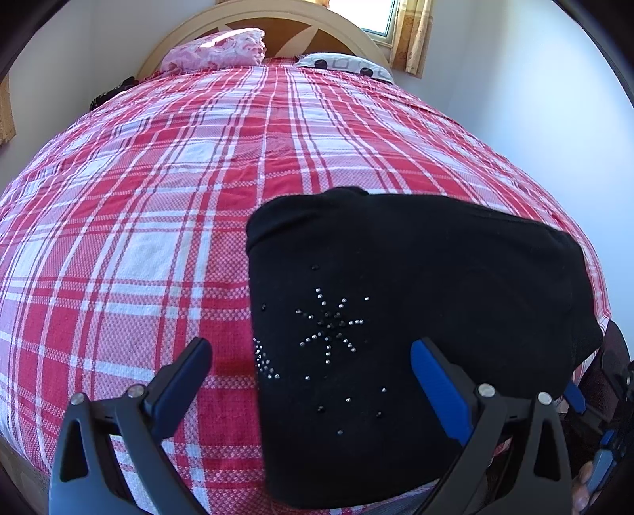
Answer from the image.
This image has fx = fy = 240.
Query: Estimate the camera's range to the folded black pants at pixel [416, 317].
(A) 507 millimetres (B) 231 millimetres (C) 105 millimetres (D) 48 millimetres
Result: (C)
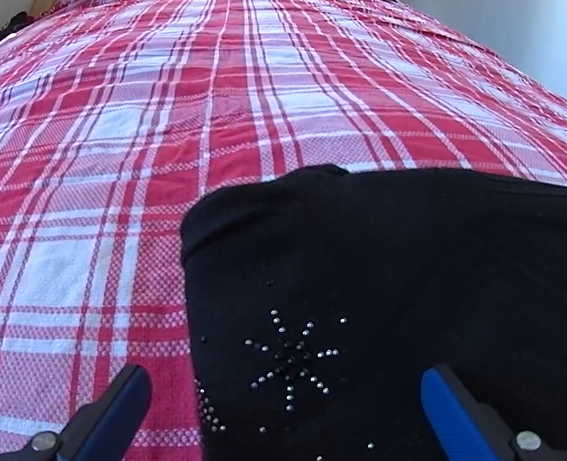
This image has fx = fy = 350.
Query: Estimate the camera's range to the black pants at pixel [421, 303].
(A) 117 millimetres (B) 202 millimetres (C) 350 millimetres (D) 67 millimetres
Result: (A)
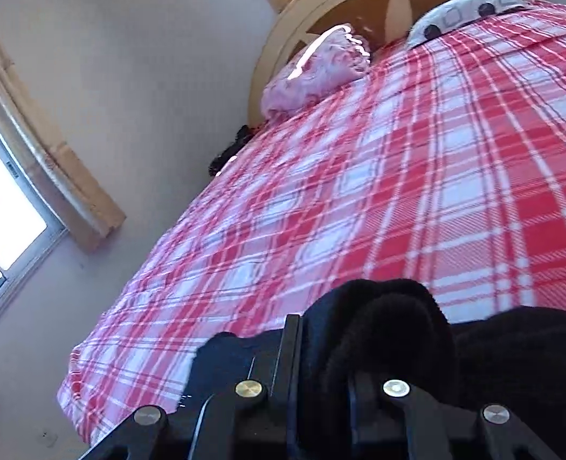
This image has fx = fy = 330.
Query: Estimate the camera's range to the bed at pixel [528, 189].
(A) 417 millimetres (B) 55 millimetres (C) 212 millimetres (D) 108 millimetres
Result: (C)
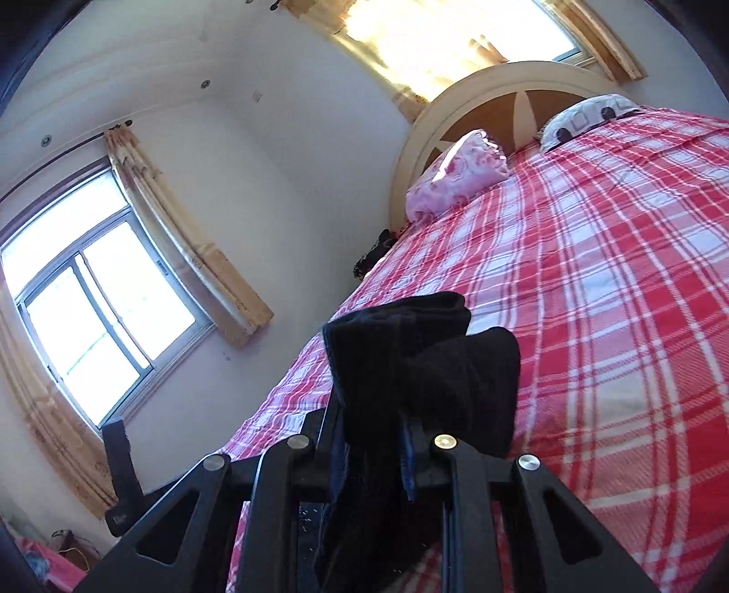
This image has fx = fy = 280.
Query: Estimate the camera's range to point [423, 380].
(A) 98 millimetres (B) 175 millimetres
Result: (A)
